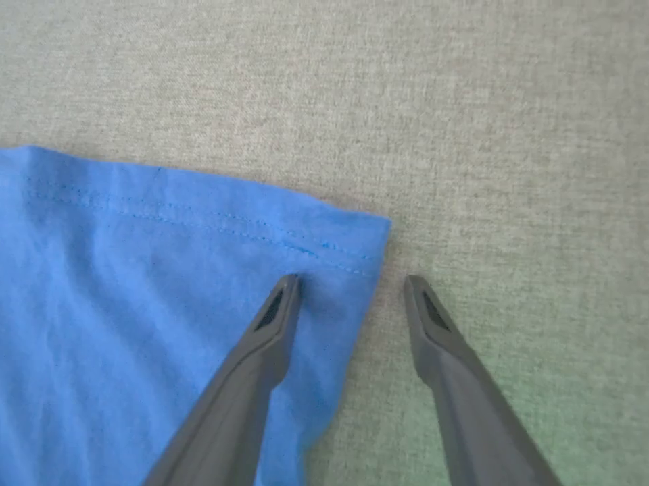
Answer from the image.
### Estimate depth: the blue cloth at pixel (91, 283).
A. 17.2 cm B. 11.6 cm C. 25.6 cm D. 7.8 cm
B

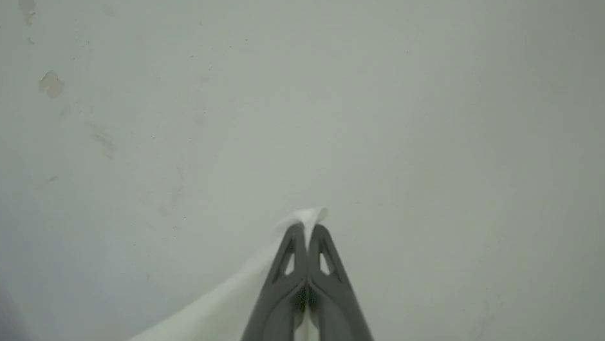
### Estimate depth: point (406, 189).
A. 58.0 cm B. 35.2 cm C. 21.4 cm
C

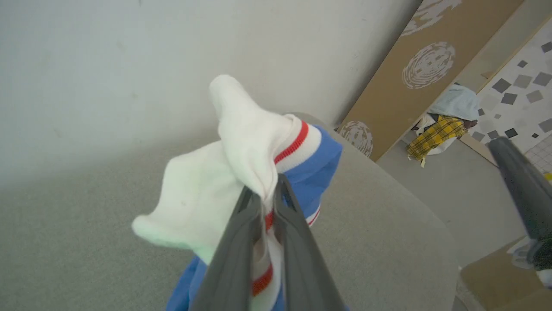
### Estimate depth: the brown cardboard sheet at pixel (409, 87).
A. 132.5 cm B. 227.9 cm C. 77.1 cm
C

